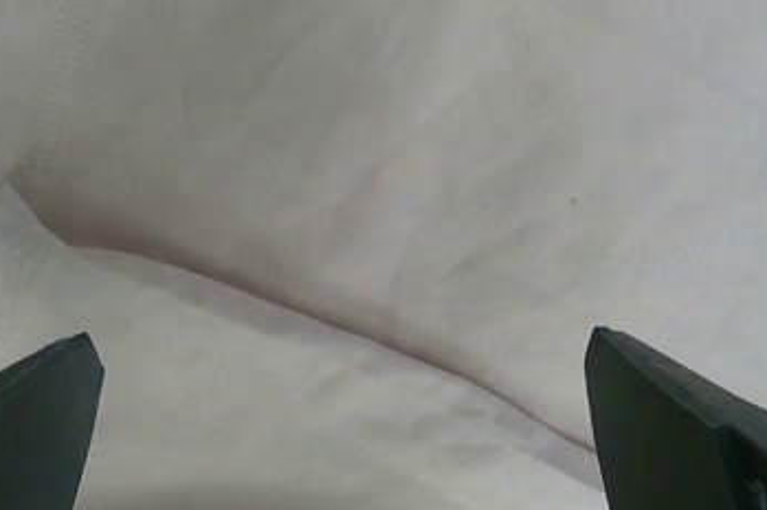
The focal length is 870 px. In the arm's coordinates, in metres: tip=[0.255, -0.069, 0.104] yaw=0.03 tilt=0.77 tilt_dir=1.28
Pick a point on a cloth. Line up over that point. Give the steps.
Cloth: at (387, 58)
Going straight down, the gripper lands at: (242, 267)
Gap right in the image ~ 0.041 m
Gap up in the image ~ 0.058 m
Image right, in the arm's axes = (cos(yaw), sin(yaw)) = (cos(0.03), sin(0.03)) = (1.000, 0.030)
Image up, in the arm's axes = (-sin(yaw), cos(yaw)) = (-0.030, 1.000)
Move = gap right * image right + gap up * image up = 0.041 * (1.000, 0.030) + 0.058 * (-0.030, 1.000) = (0.039, 0.059) m
Goal = tip + move = (0.255, -0.069) + (0.039, 0.059) = (0.294, -0.010) m
Distance to move = sqrt(0.039**2 + 0.059**2) = 0.071 m
Lined up to begin with (within 0.02 m)? 0.071 >= 0.02, so no
